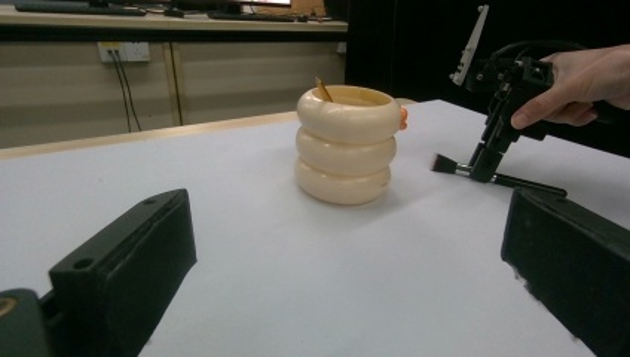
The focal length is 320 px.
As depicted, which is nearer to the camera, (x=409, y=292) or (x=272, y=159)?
(x=409, y=292)

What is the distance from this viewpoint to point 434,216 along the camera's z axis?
31.4 centimetres

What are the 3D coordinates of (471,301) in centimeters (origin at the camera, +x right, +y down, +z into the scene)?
(11.0, 8.6, 22.5)

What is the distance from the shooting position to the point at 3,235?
25.1 cm

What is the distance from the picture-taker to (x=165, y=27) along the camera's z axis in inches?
39.57

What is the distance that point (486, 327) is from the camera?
206mm

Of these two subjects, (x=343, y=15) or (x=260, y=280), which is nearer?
(x=260, y=280)

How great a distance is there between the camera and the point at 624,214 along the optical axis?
1.108 ft

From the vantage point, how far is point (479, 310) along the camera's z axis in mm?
218

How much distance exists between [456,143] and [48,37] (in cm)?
106.0

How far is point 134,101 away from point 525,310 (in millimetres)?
1529

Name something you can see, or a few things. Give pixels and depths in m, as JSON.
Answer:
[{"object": "cup", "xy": [345, 146], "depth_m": 0.290}, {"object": "brush", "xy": [446, 162], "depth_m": 0.399}]

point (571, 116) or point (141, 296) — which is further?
point (571, 116)

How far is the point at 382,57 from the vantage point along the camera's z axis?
150.9 centimetres

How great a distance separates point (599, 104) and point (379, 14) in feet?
4.141

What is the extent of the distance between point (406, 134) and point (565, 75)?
0.227 metres

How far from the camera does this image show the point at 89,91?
1.258 meters

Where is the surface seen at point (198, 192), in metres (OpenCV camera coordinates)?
(-0.117, 0.014, 0.324)
